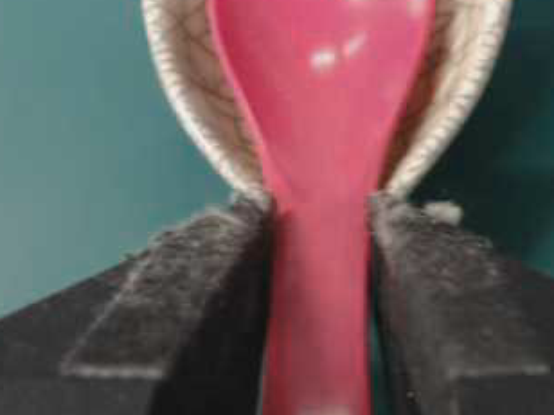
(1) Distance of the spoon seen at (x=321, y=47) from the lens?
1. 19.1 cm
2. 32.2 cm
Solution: 1
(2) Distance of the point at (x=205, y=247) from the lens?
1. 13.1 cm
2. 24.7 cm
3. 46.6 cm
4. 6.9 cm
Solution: 1
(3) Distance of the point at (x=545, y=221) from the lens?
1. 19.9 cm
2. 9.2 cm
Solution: 1
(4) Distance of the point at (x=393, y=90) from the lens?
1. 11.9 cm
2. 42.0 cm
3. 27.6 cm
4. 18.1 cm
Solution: 4
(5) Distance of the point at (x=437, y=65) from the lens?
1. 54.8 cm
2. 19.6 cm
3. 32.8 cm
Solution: 2
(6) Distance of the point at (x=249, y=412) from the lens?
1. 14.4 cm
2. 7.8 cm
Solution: 1
